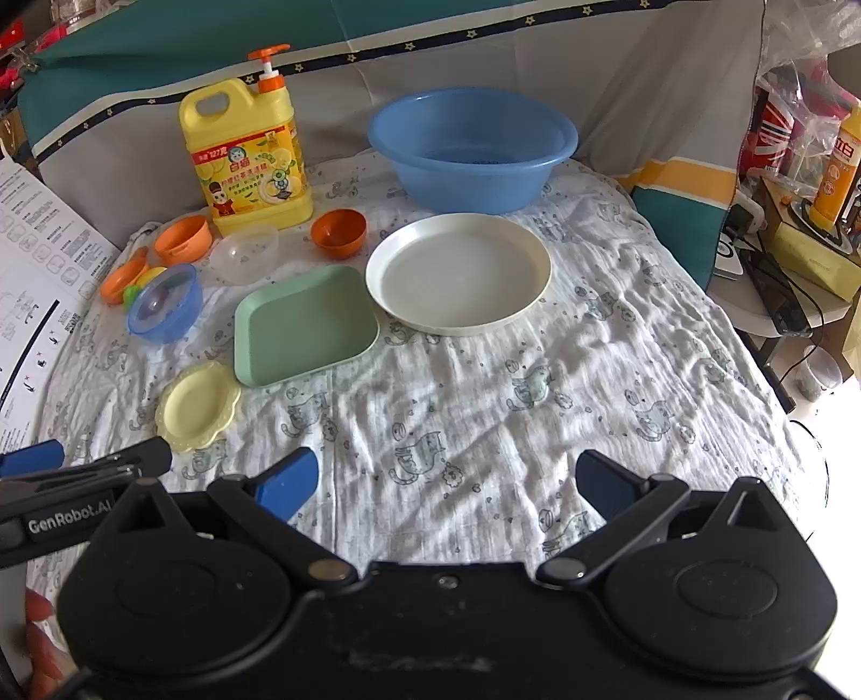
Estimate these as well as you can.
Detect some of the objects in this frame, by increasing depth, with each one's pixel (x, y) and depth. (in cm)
- yellow scalloped plate: [200, 403], 32.1 cm
- green rectangular tray: [325, 317], 38.3 cm
- blue translucent bowl: [167, 307], 40.0 cm
- white round tray: [463, 274], 41.2 cm
- yellow detergent bottle: [247, 156], 41.3 cm
- black smartphone: [778, 298], 43.3 cm
- orange bowl: [188, 239], 44.8 cm
- orange bowl: [112, 289], 44.9 cm
- orange bowl: [340, 233], 45.5 cm
- clear plastic bowl: [246, 256], 45.7 cm
- blue translucent bowl: [487, 151], 57.9 cm

